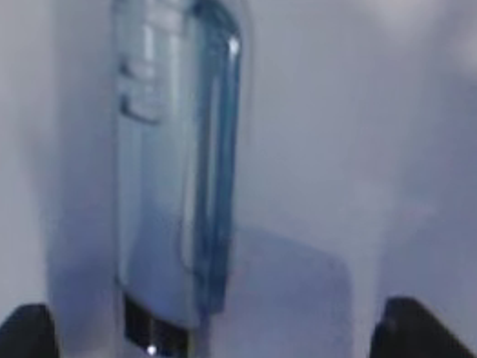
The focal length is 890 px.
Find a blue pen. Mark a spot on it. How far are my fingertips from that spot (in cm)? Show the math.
Where the fingertips would meet: pixel (208, 325), depth ≈ 12.1 cm
Blue pen: pixel (179, 39), depth ≈ 10.8 cm
Ahead = object depth - fingertip depth = 10.8 - 12.1 = -1.3 cm
Right of the fingertips ≈ -0.3 cm
Down from the fingertips ≈ -3.8 cm
Straight-line distance = √(ahead² + right² + down²) = √((-1.3)² + (-0.3)² + (-3.8)²) = 4.0 cm
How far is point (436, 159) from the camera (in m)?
0.118
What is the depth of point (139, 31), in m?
0.107
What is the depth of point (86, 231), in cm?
12.3
